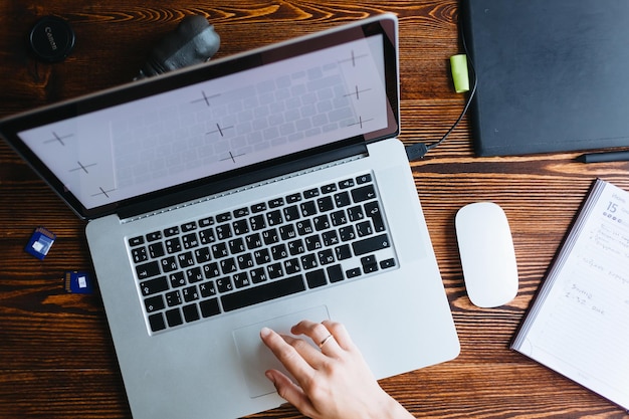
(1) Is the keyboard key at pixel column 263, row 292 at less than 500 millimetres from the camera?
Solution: No
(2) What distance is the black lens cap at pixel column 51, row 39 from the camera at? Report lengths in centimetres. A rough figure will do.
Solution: 86 centimetres
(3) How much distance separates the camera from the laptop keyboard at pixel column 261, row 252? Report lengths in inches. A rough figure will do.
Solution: 33 inches
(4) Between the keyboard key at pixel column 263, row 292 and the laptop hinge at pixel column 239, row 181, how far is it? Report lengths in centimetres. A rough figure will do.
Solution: 12 centimetres
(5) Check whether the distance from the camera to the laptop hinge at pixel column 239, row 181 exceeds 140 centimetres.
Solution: No
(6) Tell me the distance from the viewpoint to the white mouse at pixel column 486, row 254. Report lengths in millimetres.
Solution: 851 millimetres
